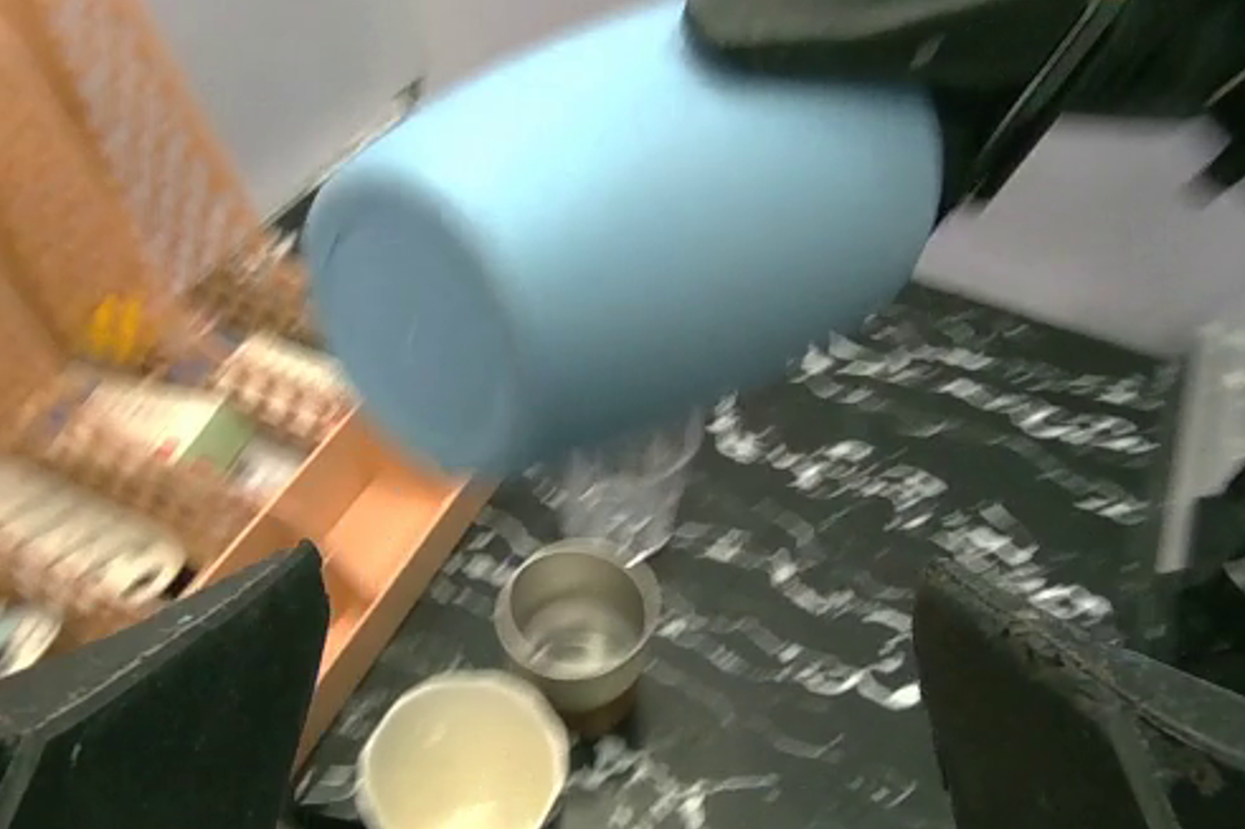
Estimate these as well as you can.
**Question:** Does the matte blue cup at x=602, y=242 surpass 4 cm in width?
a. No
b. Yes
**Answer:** b

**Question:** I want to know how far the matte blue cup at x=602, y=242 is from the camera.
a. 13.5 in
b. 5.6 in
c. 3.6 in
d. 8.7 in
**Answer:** b

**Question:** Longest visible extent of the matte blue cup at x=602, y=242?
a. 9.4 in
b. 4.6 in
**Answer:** b

